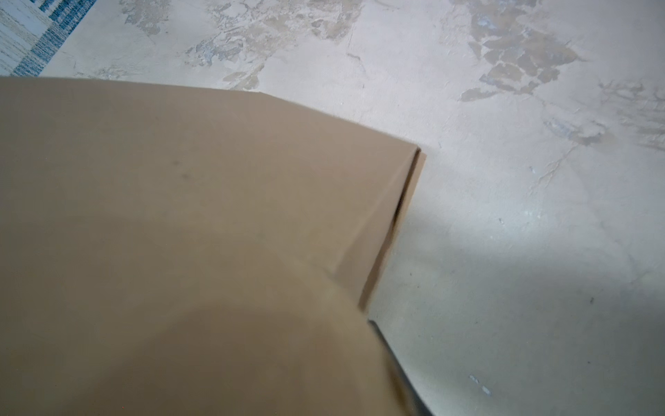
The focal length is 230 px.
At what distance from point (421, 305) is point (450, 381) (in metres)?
0.050

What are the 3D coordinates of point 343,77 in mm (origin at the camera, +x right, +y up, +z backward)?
(16, 132, -260)

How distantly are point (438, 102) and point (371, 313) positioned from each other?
0.198 meters

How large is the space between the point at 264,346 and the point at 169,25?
0.428 m

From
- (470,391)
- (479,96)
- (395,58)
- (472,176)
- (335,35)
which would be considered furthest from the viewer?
(335,35)

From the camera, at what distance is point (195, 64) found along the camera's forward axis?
0.984 ft

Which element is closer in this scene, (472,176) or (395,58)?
(472,176)

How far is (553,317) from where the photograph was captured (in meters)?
0.172

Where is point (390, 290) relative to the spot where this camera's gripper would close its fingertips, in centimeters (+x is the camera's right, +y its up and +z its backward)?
(5.1, -1.5, -9.8)

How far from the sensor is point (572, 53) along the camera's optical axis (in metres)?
0.228

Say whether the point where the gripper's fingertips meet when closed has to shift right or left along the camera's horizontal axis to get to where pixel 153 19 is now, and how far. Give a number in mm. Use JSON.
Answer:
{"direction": "left", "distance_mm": 254}

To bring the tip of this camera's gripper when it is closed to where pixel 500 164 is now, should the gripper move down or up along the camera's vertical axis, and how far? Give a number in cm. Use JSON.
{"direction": "up", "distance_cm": 8.4}

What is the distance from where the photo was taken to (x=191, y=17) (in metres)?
0.328

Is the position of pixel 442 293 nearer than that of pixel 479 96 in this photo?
Yes

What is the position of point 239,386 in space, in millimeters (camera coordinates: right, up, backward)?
(-26, -50, -69)

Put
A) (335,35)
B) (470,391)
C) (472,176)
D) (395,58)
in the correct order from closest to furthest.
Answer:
(470,391) < (472,176) < (395,58) < (335,35)

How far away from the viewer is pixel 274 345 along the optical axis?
0.079 m

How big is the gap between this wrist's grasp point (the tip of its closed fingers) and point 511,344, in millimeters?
161

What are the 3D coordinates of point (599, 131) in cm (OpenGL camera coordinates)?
(23.7, 6.0, -20.4)

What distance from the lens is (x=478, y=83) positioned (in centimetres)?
23.4

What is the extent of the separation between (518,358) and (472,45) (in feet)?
0.896

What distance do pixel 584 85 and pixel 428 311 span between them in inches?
9.63

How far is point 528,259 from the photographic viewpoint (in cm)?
18.5

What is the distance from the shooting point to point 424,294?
18.8 centimetres

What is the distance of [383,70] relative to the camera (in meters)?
0.255

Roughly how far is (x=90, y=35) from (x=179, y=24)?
15.0 cm

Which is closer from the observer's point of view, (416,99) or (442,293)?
(442,293)
